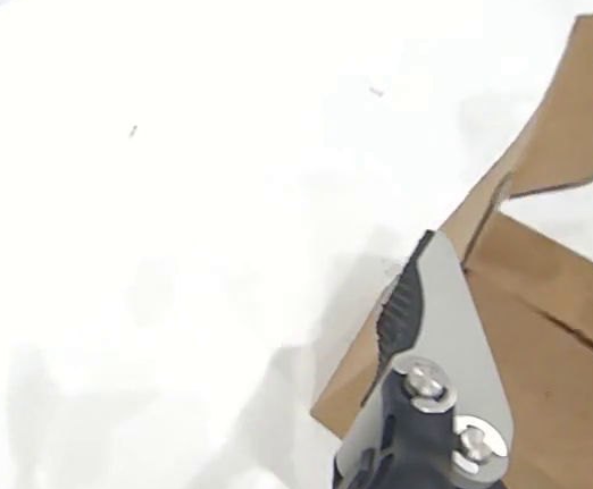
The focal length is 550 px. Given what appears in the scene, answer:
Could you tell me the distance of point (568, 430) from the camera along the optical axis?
18.8 cm

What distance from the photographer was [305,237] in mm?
300

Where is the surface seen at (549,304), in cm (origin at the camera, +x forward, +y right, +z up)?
(20.7, 8.1, -1.9)

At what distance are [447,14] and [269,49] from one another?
142 mm

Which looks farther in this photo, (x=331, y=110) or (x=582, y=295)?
(x=331, y=110)

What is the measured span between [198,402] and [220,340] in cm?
3.1

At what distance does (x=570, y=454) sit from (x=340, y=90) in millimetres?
245

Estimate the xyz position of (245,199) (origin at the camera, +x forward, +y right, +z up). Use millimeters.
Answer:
(303, -27, 25)

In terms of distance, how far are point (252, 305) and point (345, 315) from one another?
45 millimetres

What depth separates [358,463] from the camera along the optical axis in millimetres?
89

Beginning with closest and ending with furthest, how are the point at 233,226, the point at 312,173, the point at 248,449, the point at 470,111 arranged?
the point at 248,449
the point at 233,226
the point at 312,173
the point at 470,111

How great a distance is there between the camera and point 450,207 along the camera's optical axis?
0.33 meters

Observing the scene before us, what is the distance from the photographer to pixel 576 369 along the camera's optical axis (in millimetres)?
196

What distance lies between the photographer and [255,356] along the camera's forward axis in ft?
0.85

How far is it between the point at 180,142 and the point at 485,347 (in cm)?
24.1

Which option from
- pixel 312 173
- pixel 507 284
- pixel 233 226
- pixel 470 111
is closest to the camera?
pixel 507 284

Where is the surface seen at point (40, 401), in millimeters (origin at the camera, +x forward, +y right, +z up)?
(221, -109, -70)

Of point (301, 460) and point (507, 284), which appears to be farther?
point (301, 460)

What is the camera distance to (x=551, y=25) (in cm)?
44.8

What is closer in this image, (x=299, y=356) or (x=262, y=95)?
(x=299, y=356)

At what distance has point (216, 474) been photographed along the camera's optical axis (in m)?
0.23

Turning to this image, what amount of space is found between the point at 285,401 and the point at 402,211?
129 mm

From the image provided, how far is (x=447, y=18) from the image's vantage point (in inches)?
16.75
